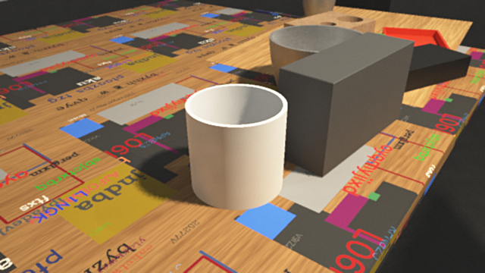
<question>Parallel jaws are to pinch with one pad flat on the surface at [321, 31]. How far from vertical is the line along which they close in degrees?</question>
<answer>About 86°</answer>
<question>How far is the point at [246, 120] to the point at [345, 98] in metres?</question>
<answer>About 0.11 m</answer>
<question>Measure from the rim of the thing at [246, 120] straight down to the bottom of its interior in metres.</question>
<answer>About 0.08 m</answer>
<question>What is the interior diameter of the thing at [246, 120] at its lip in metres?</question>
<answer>About 0.09 m</answer>
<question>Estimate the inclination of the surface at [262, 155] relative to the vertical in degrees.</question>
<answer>About 0°</answer>
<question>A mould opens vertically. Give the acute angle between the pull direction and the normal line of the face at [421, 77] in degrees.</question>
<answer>About 90°</answer>
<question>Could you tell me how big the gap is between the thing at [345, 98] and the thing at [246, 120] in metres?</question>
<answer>About 0.02 m</answer>
